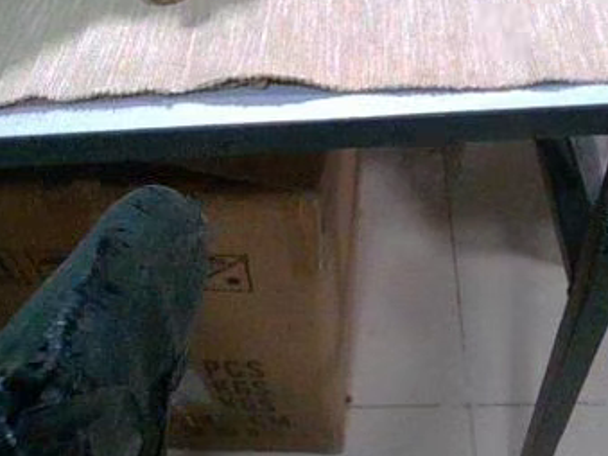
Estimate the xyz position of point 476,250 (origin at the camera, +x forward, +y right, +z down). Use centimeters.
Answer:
(98.1, 23.3, 3.0)

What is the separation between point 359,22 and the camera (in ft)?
0.898

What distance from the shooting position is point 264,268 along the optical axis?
561 millimetres

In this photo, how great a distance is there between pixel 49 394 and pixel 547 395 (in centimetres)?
56.4

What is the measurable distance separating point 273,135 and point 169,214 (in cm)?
16.1

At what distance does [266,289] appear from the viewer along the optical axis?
0.586 meters

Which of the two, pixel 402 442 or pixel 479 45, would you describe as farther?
pixel 402 442

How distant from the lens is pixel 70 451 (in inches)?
2.59

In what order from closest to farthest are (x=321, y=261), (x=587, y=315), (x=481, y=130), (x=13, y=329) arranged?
(x=13, y=329), (x=481, y=130), (x=587, y=315), (x=321, y=261)

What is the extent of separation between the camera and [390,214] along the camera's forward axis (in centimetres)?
103.2

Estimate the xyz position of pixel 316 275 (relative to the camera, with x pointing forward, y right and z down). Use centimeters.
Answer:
(57.3, 1.0, 3.6)

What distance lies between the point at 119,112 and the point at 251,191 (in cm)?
24.0

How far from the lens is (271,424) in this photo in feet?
2.668

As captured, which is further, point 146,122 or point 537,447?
point 537,447

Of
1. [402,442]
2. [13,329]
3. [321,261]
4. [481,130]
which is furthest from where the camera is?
[402,442]

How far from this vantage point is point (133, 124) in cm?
25.3

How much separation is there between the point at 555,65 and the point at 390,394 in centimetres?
69.7

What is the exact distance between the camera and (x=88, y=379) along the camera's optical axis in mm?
68

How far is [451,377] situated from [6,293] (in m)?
0.514

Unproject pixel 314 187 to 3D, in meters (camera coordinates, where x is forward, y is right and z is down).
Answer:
(0.492, 0.007, -0.028)

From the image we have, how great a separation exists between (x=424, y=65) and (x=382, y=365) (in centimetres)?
69.8

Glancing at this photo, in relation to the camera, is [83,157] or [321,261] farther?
[321,261]

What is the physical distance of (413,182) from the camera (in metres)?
1.059
